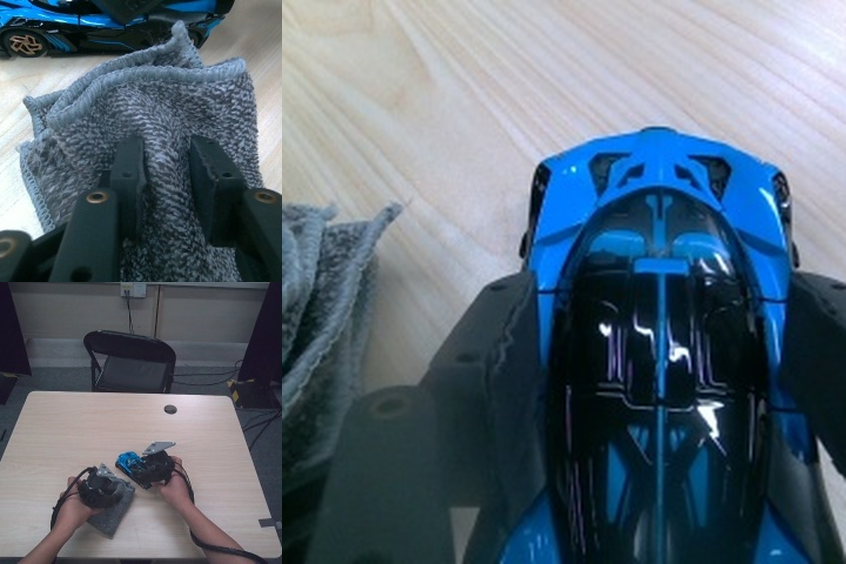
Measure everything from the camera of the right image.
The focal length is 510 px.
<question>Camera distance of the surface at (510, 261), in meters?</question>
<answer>roughly 0.15 meters</answer>
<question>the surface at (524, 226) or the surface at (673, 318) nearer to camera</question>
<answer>the surface at (673, 318)</answer>
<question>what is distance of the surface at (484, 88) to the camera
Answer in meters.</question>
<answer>roughly 0.19 meters</answer>
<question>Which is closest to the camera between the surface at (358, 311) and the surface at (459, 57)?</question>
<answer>the surface at (358, 311)</answer>
